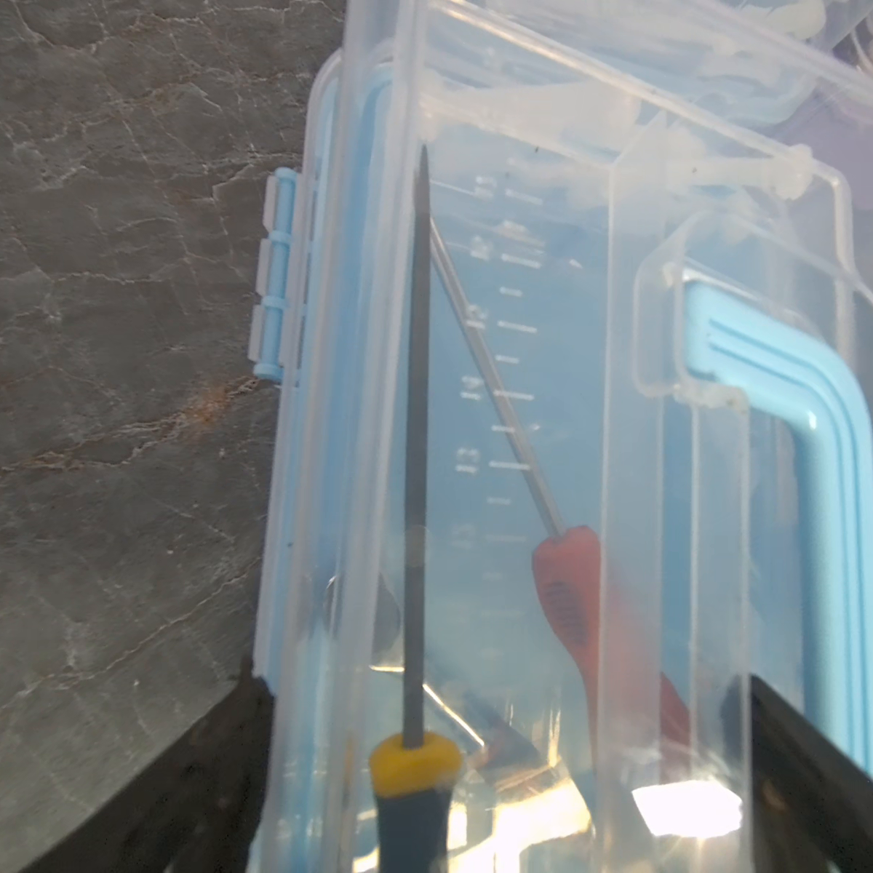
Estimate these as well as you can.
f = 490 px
Question: What vertical correction in the tool frame aligns the tool tip with the lid located at (687, 335)?
Answer: up 2.5 inches

Question: Estimate how much forward motion is left before the fingertips come level with the lid located at (687, 335).
Answer: 0.9 inches

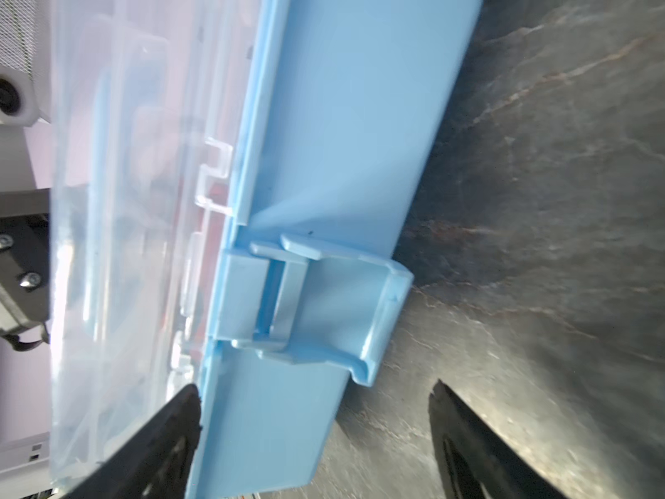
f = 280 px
Question: What vertical correction in the tool frame aligns the tool tip with the blue latch?
Answer: up 1.1 inches

Question: Estimate how much forward motion is left before the fingertips come level with the light blue toolbox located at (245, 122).
Answer: 1.0 inches

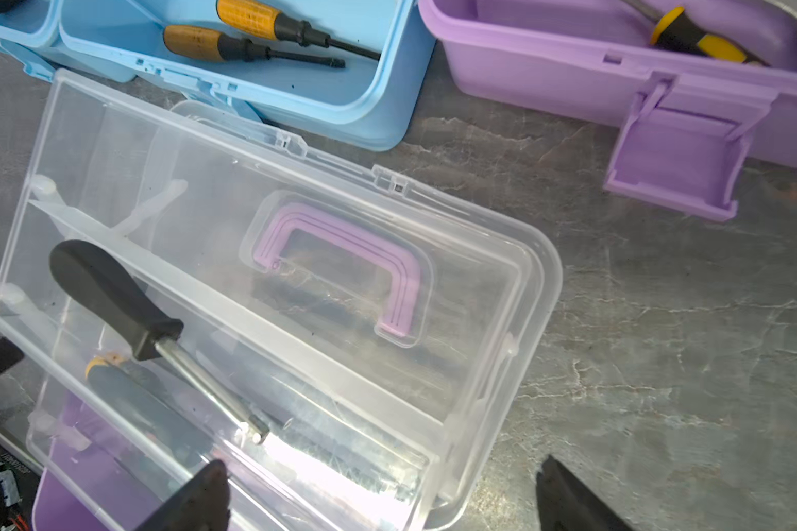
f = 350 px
Question: What vertical correction in the tool frame aligns the tool tip with the latch located at (684, 138)?
Answer: up 2.9 inches

Question: Estimate how much forward motion is left before the fingertips come level with the orange screwdriver located at (245, 14).
Answer: 10.2 inches

